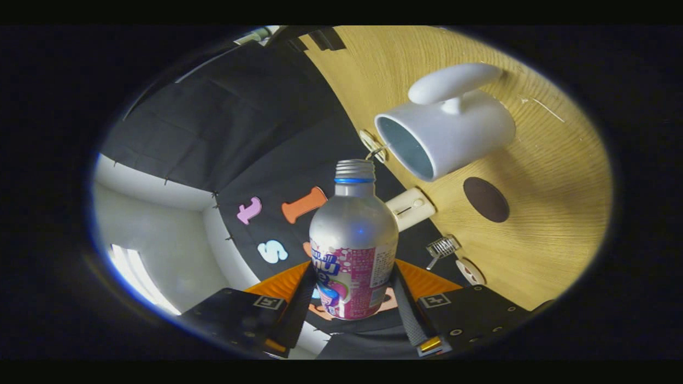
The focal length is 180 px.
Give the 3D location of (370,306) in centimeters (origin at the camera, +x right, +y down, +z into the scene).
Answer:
(2.2, 10.0, 11.0)

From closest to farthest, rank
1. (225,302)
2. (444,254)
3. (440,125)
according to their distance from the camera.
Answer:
(225,302) → (440,125) → (444,254)

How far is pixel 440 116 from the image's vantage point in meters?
0.085

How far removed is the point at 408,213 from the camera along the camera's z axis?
0.443 meters

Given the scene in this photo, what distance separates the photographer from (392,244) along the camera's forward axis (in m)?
0.107

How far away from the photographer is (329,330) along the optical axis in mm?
743

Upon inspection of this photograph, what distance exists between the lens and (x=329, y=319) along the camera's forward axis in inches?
29.40

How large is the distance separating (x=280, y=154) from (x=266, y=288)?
2.774 feet

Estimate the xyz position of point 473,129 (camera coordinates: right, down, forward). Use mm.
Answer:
(82, -46, 83)

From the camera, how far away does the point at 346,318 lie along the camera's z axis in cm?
11.0

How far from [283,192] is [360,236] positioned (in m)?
0.791

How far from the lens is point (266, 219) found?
33.45 inches

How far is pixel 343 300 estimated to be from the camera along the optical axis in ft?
0.348

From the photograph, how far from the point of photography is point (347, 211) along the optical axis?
0.105 metres

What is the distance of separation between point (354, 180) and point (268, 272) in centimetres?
99.4

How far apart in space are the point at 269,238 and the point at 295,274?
83.2 centimetres

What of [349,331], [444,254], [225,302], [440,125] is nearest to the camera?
[225,302]

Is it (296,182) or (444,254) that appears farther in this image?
(296,182)

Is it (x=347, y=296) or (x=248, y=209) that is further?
(x=248, y=209)

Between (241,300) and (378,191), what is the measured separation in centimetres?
70.3

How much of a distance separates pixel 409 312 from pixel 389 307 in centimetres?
87.5

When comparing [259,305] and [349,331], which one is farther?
[349,331]

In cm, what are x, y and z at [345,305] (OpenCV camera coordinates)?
(0.2, 9.6, 10.6)
